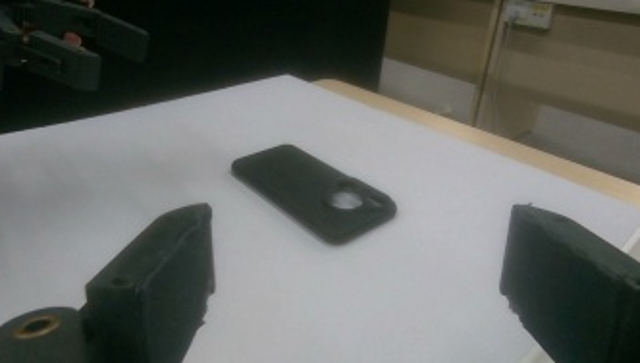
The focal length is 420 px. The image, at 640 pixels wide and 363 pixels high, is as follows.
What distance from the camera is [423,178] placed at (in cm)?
42.1

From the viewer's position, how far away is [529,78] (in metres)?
1.618

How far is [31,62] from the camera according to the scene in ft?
0.864

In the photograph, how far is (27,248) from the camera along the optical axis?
0.314 m

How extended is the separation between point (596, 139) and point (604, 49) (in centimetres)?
77.5

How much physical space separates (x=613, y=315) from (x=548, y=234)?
2.0 cm

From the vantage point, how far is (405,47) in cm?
197.4

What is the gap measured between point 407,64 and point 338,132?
161.5 cm

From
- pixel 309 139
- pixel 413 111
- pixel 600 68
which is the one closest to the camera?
pixel 309 139

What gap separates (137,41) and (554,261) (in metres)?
0.356

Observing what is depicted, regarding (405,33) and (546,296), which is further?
(405,33)

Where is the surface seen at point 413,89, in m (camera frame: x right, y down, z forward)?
(0.556, -0.542, 2.517)

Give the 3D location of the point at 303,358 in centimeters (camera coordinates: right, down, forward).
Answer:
(-0.9, 10.1, 23.5)

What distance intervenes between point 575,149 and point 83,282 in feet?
7.593

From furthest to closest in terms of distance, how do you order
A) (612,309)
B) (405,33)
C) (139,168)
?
(405,33) > (139,168) > (612,309)

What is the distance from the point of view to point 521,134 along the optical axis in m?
2.096

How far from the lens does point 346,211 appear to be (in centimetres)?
35.4

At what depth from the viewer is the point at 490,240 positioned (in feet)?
1.095

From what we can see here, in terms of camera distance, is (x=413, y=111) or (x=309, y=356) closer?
(x=309, y=356)

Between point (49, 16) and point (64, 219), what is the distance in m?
0.157

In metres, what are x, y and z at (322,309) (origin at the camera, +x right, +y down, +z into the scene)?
(0.002, 0.083, 0.267)

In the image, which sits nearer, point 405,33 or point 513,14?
point 513,14

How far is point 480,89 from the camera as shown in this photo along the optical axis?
1.765 meters
